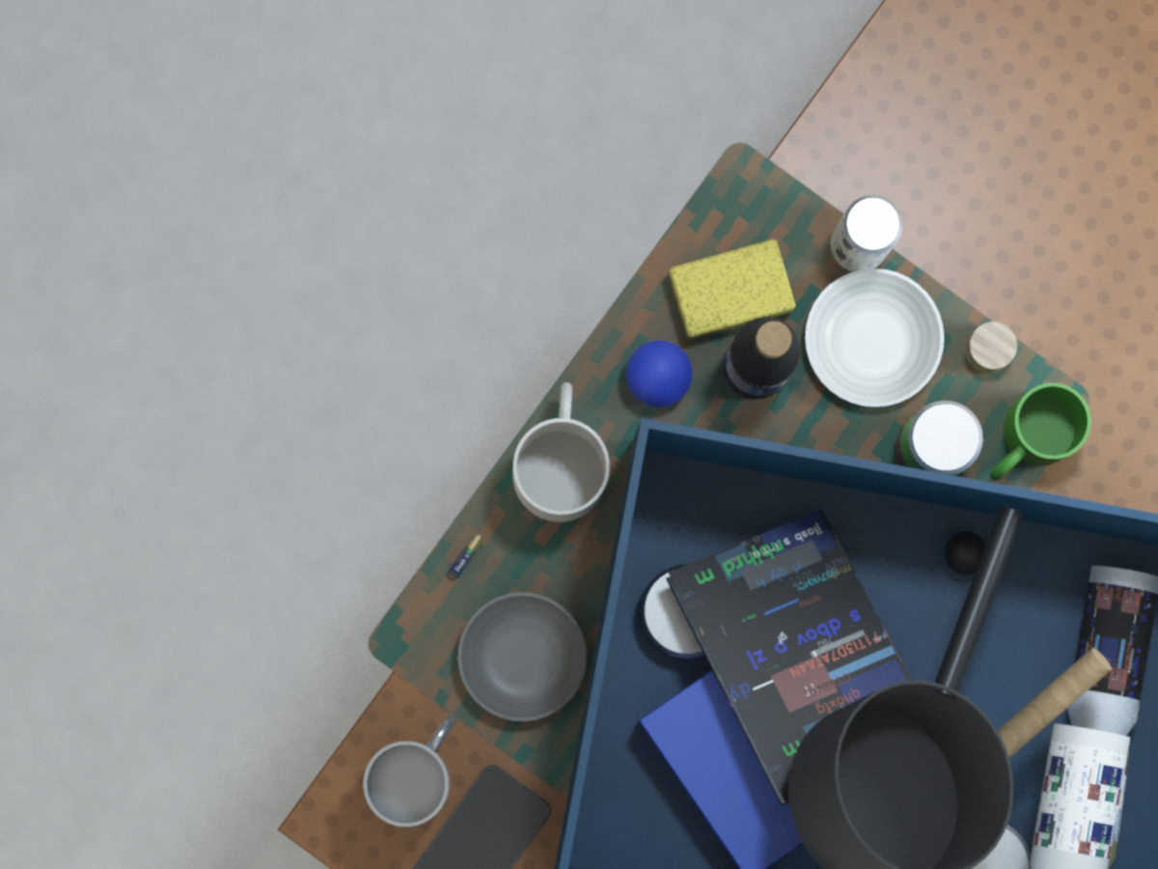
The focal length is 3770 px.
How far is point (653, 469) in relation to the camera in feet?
11.30

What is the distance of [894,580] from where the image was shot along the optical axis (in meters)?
3.44

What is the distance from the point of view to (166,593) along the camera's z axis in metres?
4.32

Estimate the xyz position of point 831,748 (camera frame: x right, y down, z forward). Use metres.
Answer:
(0.213, 0.265, 3.174)

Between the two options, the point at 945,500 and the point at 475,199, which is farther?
the point at 475,199

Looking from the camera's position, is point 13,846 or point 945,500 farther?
point 13,846

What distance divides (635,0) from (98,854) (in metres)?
1.16

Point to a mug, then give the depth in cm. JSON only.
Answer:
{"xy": [409, 779], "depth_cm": 341.4}

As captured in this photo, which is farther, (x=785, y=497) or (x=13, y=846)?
(x=13, y=846)

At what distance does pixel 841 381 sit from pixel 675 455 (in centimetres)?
16.6

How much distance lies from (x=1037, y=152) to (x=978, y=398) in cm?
23.6

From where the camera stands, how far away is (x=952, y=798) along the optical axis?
3.30 metres

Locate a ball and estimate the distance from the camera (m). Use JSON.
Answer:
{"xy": [658, 374], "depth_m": 3.393}

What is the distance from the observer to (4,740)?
4297 mm

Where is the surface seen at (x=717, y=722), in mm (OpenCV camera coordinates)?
(124, 258, 3371)

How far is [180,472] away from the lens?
432.8 centimetres

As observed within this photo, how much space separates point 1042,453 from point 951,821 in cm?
37.2

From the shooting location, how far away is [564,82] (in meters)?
4.38

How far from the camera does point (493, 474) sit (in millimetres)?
3443
